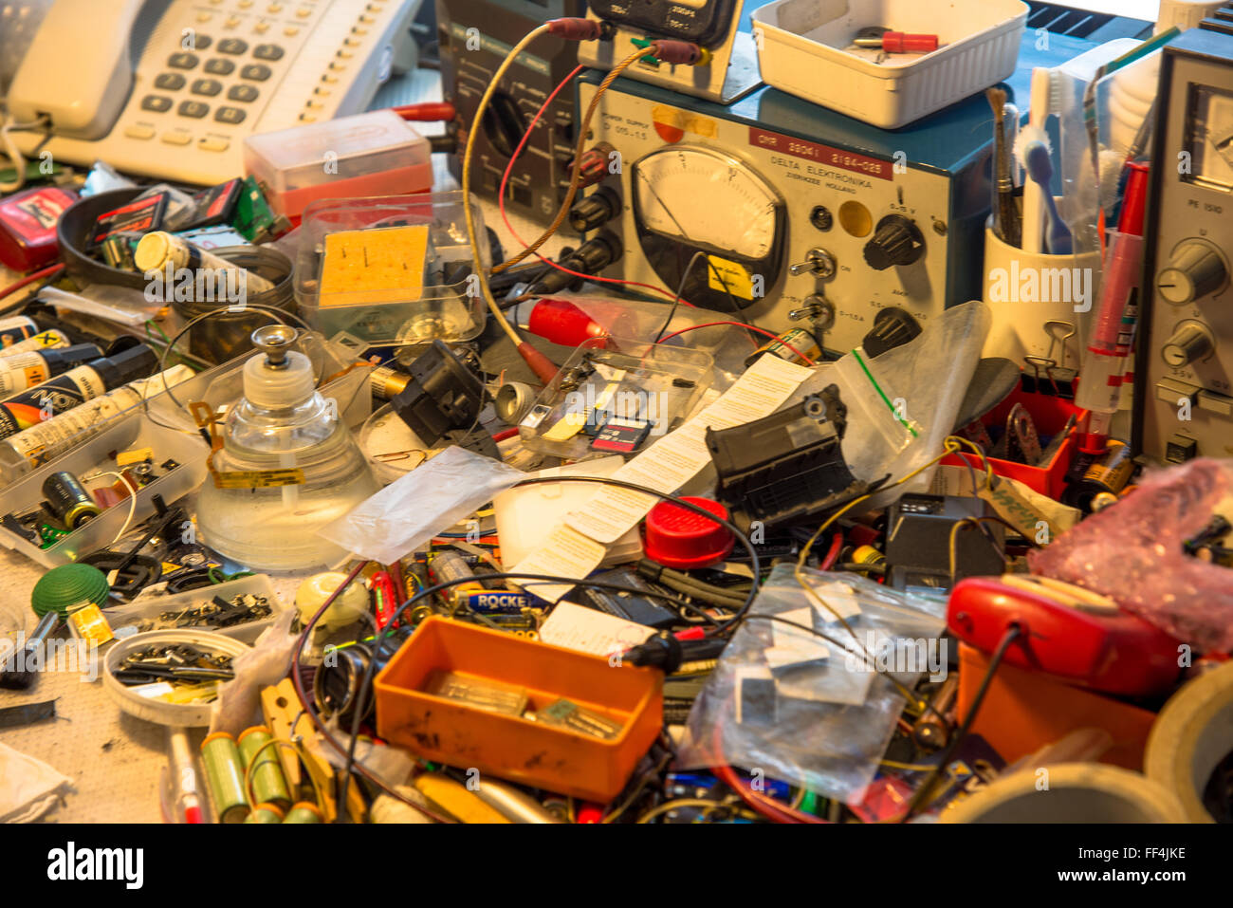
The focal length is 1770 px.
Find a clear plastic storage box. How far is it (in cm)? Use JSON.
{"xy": [390, 269], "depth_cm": 113.9}
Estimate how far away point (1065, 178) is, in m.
0.948
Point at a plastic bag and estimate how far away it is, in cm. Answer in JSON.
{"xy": [818, 682], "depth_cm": 83.3}
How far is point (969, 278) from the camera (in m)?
1.016
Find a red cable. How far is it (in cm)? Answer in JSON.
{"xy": [522, 241], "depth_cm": 122.2}
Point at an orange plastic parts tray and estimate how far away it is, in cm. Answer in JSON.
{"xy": [514, 731], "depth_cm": 79.6}
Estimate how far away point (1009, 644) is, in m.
0.772
